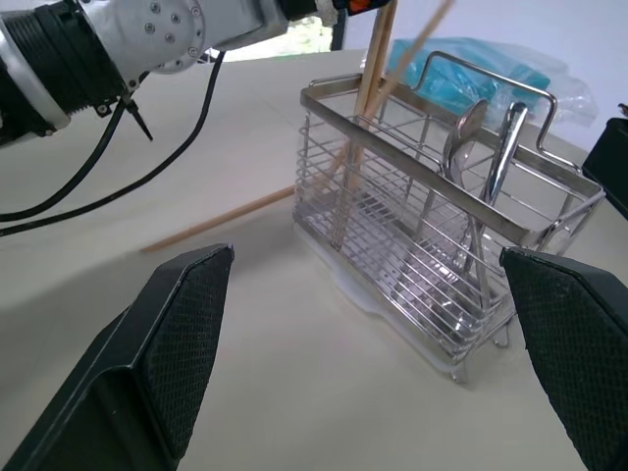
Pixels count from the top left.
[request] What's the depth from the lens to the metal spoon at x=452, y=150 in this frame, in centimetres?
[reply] Around 23.3 cm
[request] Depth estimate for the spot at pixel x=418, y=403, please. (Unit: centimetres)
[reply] Around 25.6 cm
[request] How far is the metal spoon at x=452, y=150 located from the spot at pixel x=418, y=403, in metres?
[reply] Around 0.166 m
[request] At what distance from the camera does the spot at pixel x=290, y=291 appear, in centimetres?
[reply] Around 32.3 cm
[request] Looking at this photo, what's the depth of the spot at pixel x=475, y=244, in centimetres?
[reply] Around 22.5 cm
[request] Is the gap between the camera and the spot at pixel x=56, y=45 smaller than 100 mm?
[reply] No
